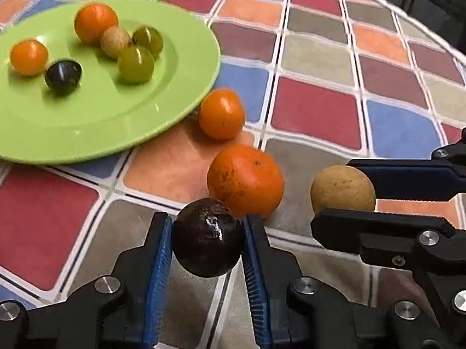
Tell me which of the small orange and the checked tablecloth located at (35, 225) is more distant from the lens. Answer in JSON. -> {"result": "small orange"}
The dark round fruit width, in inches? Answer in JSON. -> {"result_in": 1.1}
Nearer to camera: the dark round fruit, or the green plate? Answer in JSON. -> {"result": "dark round fruit"}
